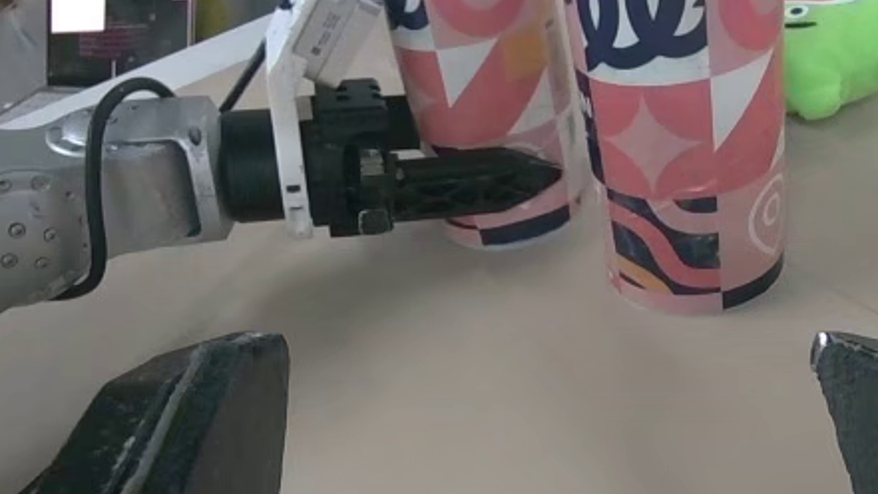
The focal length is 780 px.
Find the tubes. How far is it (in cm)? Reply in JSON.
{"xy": [685, 66], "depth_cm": 23.0}
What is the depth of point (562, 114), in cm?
32.8
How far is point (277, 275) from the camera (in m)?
0.380
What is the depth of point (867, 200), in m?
0.312
